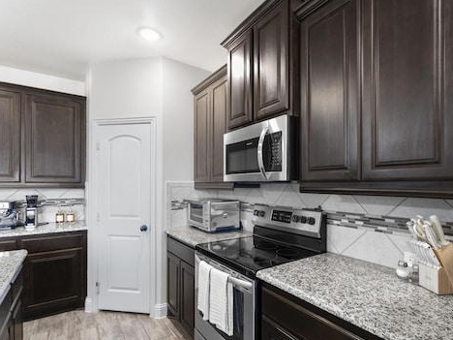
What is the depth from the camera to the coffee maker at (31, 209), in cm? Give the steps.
Edge pixels: (32, 194), (31, 227)
Actual size parallel to the image plane ≈ 35.8 cm
Apparent size = sqrt((32 - 31)^2 + (227 - 194)^2) = 33 px
Focal length ≈ 260 px
Depth = focal length * actual size / apparent size = 260 * 35.8 / 33 = 282.1 cm
